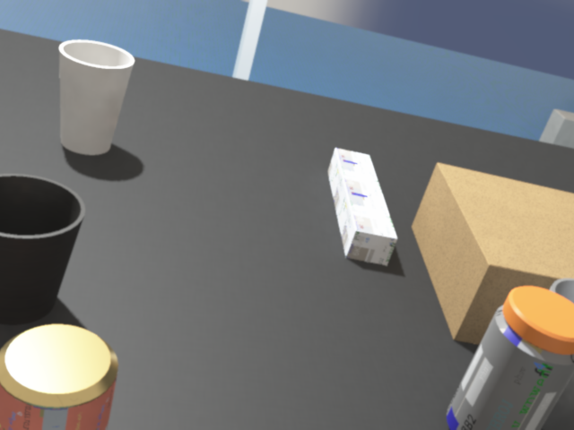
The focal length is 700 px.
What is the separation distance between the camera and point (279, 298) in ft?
2.09

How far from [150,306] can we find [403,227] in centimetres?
34.9

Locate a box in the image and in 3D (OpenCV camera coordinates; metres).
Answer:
[360,208], at (0.080, -0.007, 0.754)

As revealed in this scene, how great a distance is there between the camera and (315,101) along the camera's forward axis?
111.5cm

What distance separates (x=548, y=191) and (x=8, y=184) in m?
0.57

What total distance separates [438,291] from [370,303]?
0.08 metres

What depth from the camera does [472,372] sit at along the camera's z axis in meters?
0.52

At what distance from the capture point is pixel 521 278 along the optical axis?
24.22 inches

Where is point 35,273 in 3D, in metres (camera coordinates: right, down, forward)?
(-0.176, 0.041, 0.500)

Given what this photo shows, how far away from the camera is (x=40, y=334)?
1.095 feet

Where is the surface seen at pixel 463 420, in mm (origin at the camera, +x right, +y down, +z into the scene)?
(132, 154, 522)

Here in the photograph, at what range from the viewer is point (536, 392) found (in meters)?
0.48

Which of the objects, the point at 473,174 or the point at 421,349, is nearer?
the point at 421,349

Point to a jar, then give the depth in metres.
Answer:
[521, 363], 0.477 metres

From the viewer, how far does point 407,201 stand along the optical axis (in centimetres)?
88.4

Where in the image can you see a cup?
(13, 262)

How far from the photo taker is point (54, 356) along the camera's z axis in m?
0.32

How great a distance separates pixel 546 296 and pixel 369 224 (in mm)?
249
